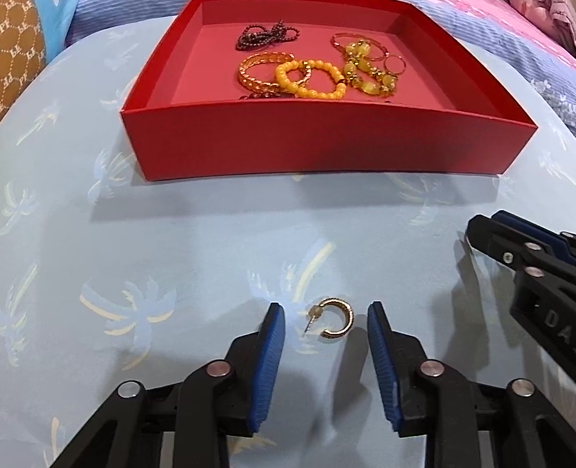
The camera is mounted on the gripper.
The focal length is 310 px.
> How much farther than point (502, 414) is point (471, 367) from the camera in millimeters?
60
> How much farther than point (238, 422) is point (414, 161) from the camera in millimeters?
99
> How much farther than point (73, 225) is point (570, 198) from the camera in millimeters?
39
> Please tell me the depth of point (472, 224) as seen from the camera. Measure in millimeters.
144
